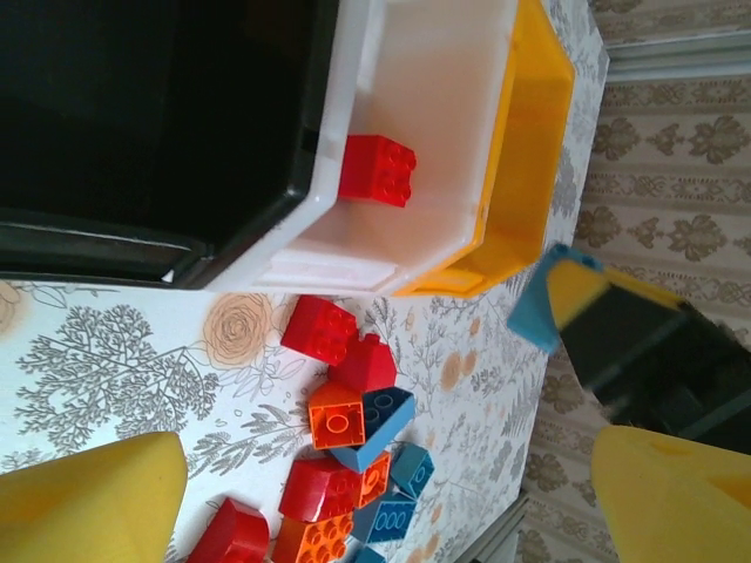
Would turning the camera to the right make the black container at (x=160, y=117) drift toward the edge of the frame? Format: JSON Answer: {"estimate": "yes"}
If you pull the black container at (x=160, y=117) toward the centre of the photo, on which side of it are you, left or right? Format: JSON Answer: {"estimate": "right"}
